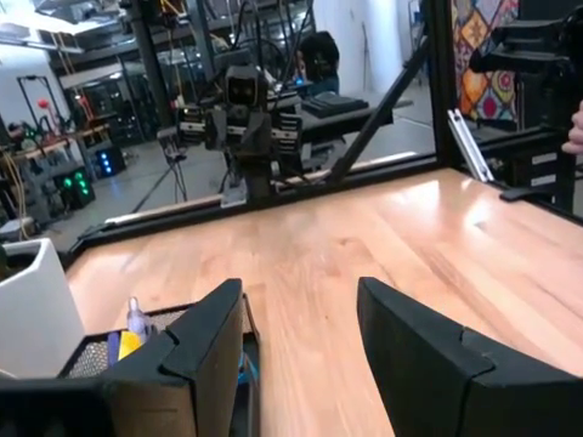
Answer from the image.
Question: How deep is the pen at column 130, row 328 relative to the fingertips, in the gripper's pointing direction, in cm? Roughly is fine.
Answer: about 12 cm

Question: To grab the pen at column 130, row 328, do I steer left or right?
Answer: left

